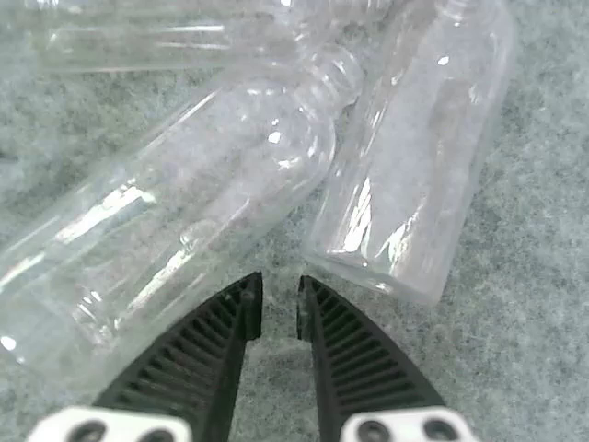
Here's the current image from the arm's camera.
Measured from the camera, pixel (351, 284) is 14.0 centimetres away.
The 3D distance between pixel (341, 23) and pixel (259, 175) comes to 6.3 centimetres.
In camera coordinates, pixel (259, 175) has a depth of 13.8 centimetres.
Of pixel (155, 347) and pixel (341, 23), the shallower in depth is pixel (155, 347).
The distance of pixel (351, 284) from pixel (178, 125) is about 7.8 centimetres.
